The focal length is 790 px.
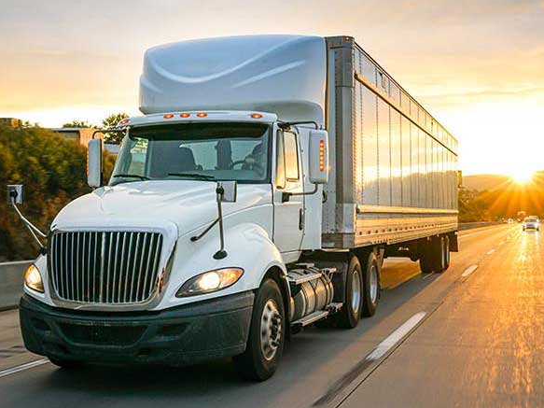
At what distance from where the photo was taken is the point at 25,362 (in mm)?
8183

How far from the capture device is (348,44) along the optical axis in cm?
1061

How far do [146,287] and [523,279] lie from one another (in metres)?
13.9

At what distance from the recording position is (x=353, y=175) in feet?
34.7

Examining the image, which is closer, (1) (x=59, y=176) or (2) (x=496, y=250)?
(1) (x=59, y=176)

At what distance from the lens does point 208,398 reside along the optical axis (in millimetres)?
6658

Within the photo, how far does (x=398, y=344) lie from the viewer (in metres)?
9.27

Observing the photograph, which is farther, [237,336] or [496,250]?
[496,250]

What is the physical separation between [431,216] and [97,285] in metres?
13.0

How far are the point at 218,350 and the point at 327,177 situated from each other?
9.27 feet

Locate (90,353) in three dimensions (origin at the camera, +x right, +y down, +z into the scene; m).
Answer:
(-1.53, 1.25, 6.63)

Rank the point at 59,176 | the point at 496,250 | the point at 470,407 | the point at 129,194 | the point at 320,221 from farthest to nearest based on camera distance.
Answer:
the point at 496,250
the point at 59,176
the point at 320,221
the point at 129,194
the point at 470,407

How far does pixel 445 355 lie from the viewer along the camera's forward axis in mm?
8626

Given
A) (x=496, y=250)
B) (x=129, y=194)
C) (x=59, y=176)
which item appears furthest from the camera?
(x=496, y=250)

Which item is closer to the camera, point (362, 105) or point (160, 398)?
point (160, 398)

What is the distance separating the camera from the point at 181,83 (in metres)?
9.76

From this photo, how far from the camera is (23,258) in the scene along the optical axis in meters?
16.8

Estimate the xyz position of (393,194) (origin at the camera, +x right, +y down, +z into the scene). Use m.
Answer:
(2.09, -0.16, 13.68)

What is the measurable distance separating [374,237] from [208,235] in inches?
206

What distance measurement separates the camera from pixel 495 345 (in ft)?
30.4

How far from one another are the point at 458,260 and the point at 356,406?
2095cm

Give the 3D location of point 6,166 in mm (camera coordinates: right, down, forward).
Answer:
(-6228, -874, 18586)

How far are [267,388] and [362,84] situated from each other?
18.1ft
